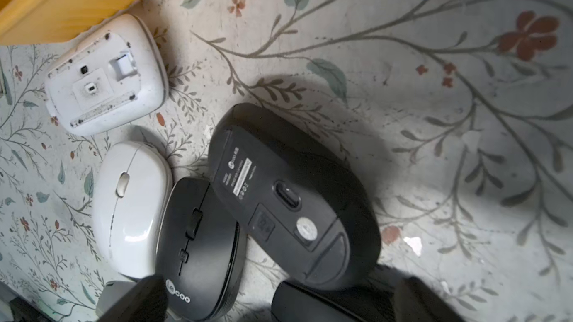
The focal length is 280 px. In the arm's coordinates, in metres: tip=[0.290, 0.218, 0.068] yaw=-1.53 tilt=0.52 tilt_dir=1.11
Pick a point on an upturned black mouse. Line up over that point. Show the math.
Upturned black mouse: at (285, 198)
Going straight down, the gripper lands at: (316, 242)
Gap right in the picture ≈ -0.016 m
Gap up in the picture ≈ 0.015 m
Picture right, in the arm's axes = (cos(yaw), sin(yaw)) = (cos(-1.53), sin(-1.53)) = (0.041, -0.999)
Picture up, in the arm's axes = (-sin(yaw), cos(yaw)) = (0.999, 0.041)
Move = gap right * picture right + gap up * picture up = -0.016 * (0.041, -0.999) + 0.015 * (0.999, 0.041) = (0.014, 0.017) m
Target = tip + move = (0.290, 0.218) + (0.014, 0.017) = (0.304, 0.235) m
Length of the move = sqrt(0.014^2 + 0.017^2) = 0.022 m
Already lined up (within 0.02 m)? 0.022 >= 0.02, so no
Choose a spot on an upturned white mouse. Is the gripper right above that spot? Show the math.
Upturned white mouse: at (104, 77)
Going straight down, the gripper lands at: (316, 242)
Gap right in the picture ≈ -0.145 m
Gap up in the picture ≈ 0.063 m
Picture right, in the arm's axes = (cos(yaw), sin(yaw)) = (cos(-1.53), sin(-1.53)) = (0.041, -0.999)
Picture up, in the arm's axes = (-sin(yaw), cos(yaw)) = (0.999, 0.041)
Move = gap right * picture right + gap up * picture up = -0.145 * (0.041, -0.999) + 0.063 * (0.999, 0.041) = (0.057, 0.147) m
Target = tip + move = (0.290, 0.218) + (0.057, 0.147) = (0.347, 0.365) m
Length of the move = sqrt(0.057^2 + 0.147^2) = 0.158 m
Lined up (within 0.02 m)? 0.158 >= 0.02, so no
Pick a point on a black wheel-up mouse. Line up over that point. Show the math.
Black wheel-up mouse: at (198, 246)
Going straight down, the gripper lands at: (316, 242)
Gap right in the picture ≈ -0.077 m
Gap up in the picture ≈ -0.030 m
Picture right, in the arm's axes = (cos(yaw), sin(yaw)) = (cos(-1.53), sin(-1.53)) = (0.041, -0.999)
Picture up, in the arm's axes = (-sin(yaw), cos(yaw)) = (0.999, 0.041)
Move = gap right * picture right + gap up * picture up = -0.077 * (0.041, -0.999) + (-0.030) * (0.999, 0.041) = (-0.033, 0.076) m
Target = tip + move = (0.290, 0.218) + (-0.033, 0.076) = (0.257, 0.294) m
Length of the move = sqrt((-0.033)^2 + 0.076^2) = 0.083 m
Already lined up (within 0.02 m)? 0.083 >= 0.02, so no
